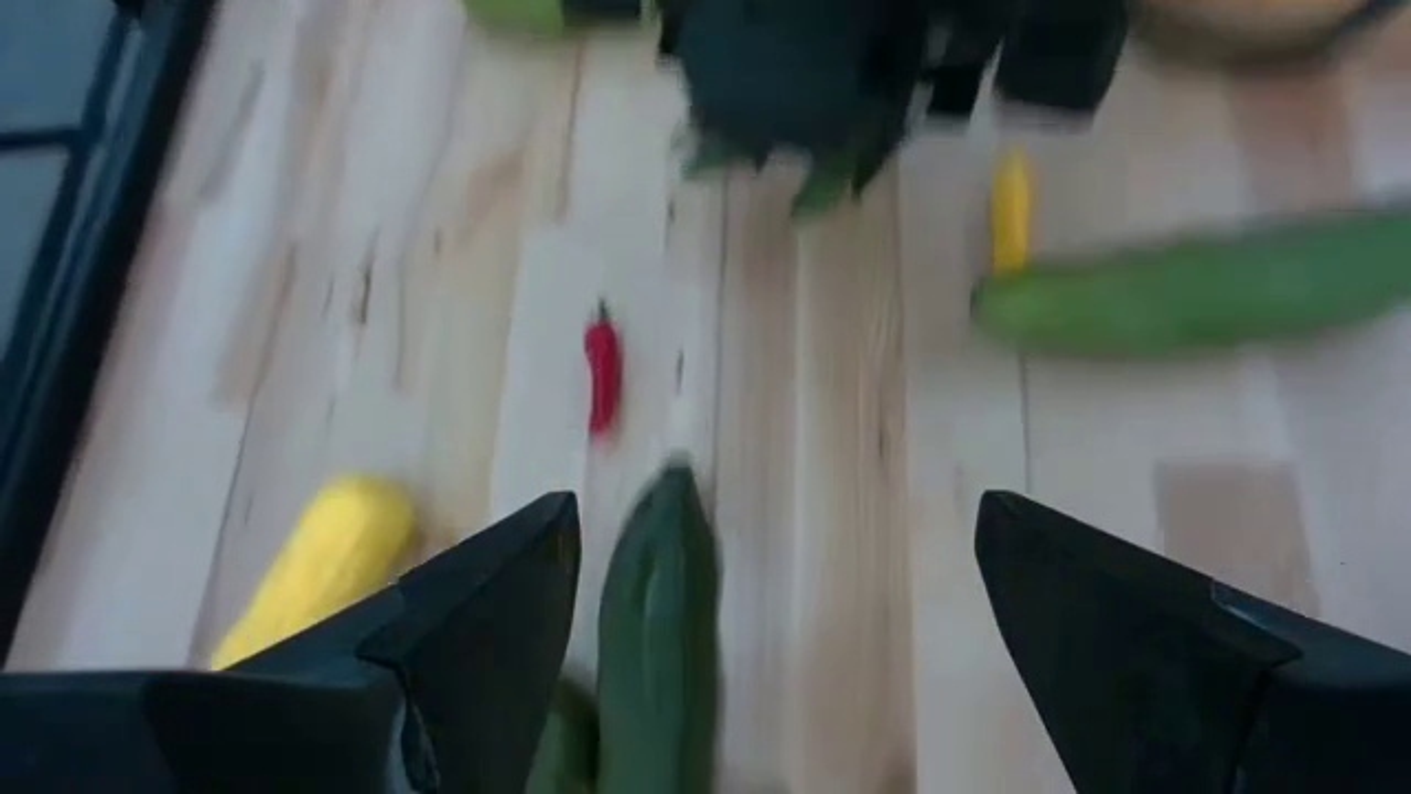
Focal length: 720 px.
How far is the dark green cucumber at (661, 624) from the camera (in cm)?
26.5
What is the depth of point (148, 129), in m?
0.397
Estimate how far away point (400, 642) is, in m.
0.063
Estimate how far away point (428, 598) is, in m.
0.072
